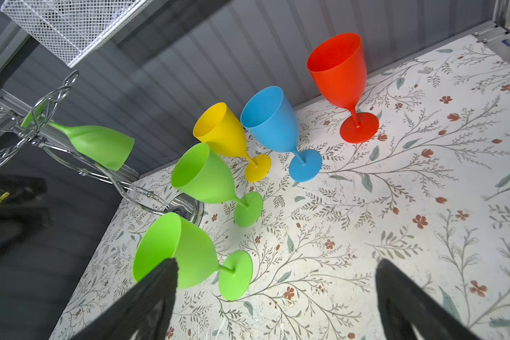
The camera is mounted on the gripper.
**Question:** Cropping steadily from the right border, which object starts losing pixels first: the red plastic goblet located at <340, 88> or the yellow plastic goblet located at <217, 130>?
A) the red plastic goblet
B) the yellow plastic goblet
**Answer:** A

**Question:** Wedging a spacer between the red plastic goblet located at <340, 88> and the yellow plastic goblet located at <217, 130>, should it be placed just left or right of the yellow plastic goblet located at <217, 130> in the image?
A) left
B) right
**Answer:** B

